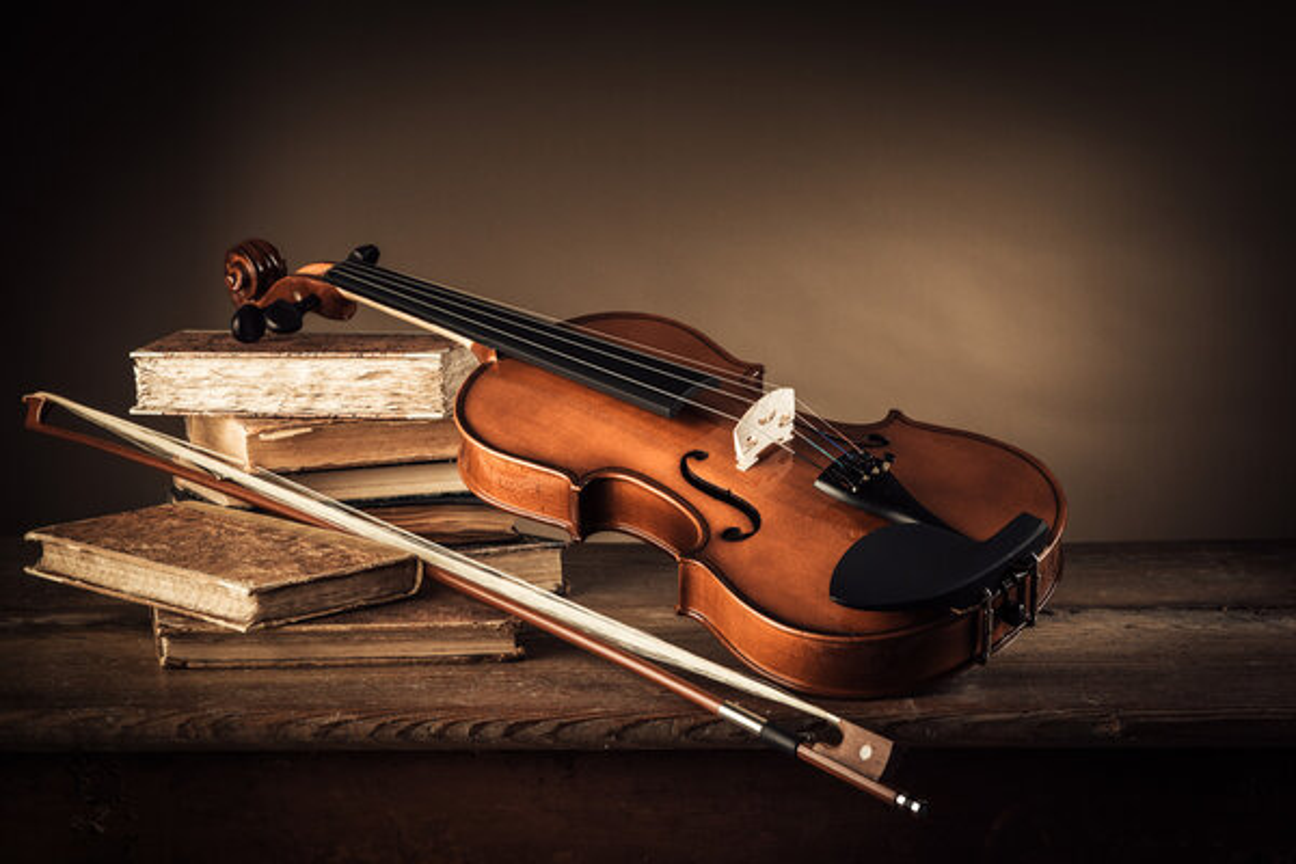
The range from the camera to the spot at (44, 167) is 71.9 inches.
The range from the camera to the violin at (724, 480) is 48.8 inches.
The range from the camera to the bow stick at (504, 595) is 47.9 inches.
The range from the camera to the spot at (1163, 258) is 73.1 inches.
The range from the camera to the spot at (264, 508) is 53.5 inches.
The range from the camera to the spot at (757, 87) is 71.9 inches.
